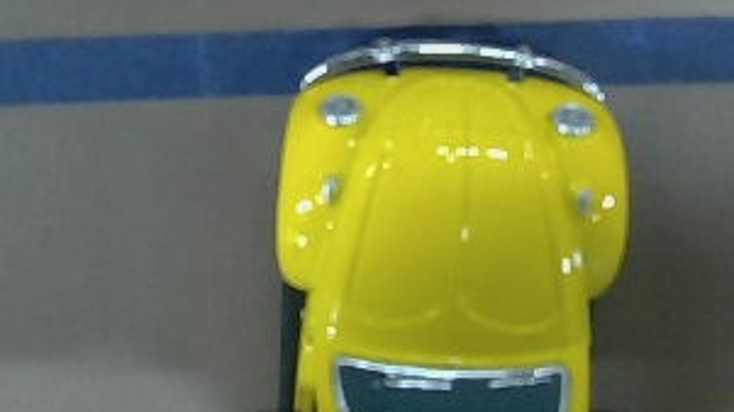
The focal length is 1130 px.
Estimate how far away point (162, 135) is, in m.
0.171
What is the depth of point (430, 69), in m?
0.157
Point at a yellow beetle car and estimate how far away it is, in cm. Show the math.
Pixel: (454, 171)
Opposite edges: (298, 349), (588, 349)
Size in pixels = 588 - 298 = 290 px
Physical size ~ 3.7 cm
Distance = focal length * physical size / size in pixels = 1130 * 3.7 / 290 = 14.4 cm
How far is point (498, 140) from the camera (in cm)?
14.5
